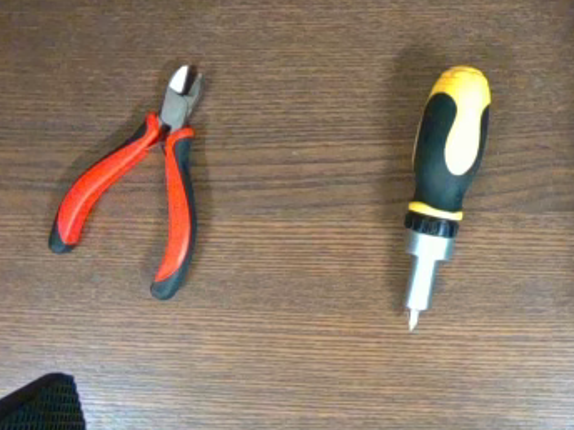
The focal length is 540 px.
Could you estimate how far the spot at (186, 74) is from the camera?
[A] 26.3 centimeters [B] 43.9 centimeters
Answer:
A
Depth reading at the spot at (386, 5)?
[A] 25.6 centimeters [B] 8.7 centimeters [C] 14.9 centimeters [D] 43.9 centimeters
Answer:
A
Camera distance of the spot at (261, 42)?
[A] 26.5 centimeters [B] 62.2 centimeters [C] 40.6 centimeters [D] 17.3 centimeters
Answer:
A
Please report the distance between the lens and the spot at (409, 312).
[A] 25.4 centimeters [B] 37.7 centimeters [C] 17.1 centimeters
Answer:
A
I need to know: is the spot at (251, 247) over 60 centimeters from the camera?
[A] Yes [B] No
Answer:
B
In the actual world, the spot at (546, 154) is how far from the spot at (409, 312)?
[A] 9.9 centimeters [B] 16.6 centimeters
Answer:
A
